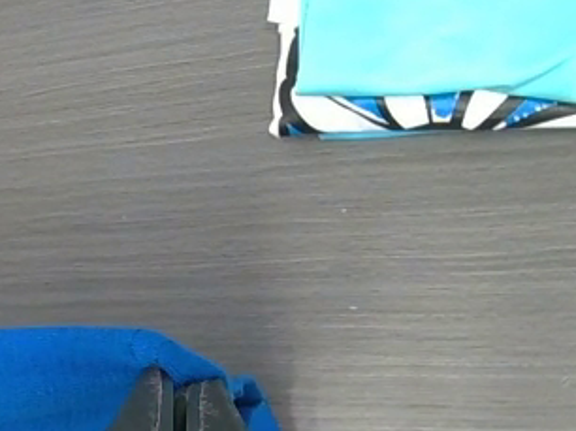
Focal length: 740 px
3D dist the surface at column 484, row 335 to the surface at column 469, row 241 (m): 0.06
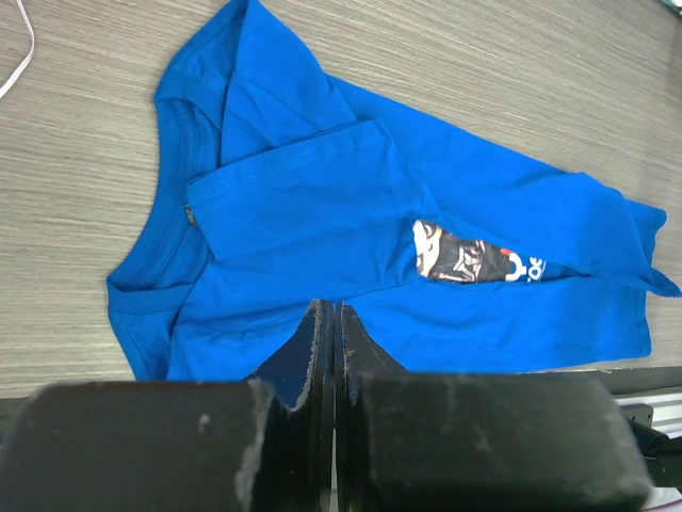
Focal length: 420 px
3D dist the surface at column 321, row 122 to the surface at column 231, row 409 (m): 0.32
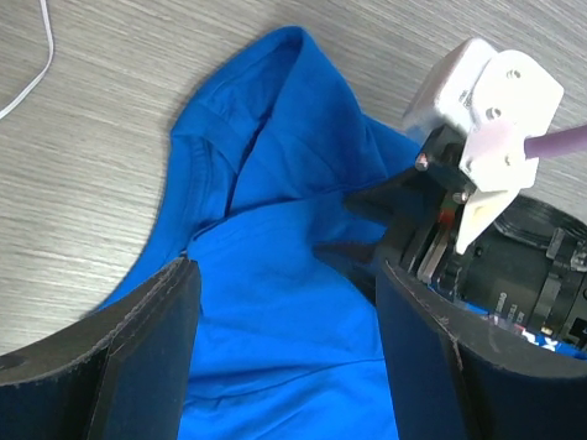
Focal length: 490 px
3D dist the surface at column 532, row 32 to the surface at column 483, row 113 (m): 0.27
